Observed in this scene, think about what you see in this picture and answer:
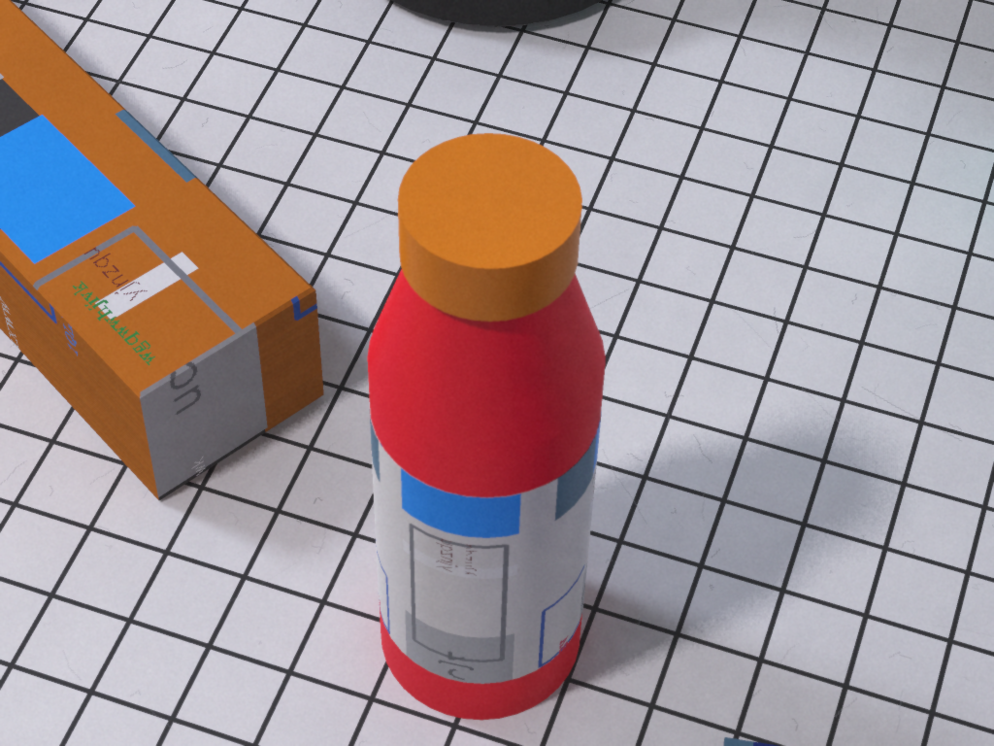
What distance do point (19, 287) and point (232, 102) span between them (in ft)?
0.335

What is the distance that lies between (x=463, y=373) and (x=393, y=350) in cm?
1.5

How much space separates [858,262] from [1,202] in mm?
203

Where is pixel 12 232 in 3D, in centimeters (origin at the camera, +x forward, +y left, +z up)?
(46.5, 10.6, 3.1)

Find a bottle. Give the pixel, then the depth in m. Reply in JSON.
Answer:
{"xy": [484, 429], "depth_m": 0.360}

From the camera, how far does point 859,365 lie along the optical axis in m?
0.496

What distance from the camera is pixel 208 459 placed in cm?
47.0

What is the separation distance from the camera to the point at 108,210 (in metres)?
0.470

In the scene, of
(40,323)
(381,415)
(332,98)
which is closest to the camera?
(381,415)

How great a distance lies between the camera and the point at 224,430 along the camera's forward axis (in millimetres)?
467

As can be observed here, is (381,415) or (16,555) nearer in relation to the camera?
(381,415)

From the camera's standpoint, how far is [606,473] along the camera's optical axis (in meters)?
0.475

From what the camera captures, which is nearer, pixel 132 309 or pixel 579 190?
pixel 579 190

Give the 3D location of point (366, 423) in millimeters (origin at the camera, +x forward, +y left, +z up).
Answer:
(483, 30, -11)

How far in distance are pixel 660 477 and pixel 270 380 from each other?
0.294ft

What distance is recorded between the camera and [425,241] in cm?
33.8

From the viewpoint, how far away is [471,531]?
382mm

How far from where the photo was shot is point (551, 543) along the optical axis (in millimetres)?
392
